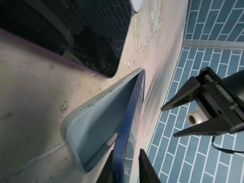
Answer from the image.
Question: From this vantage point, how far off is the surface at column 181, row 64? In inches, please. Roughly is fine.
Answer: Roughly 25 in from the viewpoint.

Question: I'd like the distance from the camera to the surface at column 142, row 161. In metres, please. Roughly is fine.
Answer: It's about 0.08 m away.

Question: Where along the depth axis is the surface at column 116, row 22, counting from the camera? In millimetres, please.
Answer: It's about 91 mm away.

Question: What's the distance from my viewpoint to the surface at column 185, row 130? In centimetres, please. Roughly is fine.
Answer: It's about 16 cm away.

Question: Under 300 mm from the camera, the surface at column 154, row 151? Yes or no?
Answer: no

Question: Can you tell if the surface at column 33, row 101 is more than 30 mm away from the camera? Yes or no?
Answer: yes

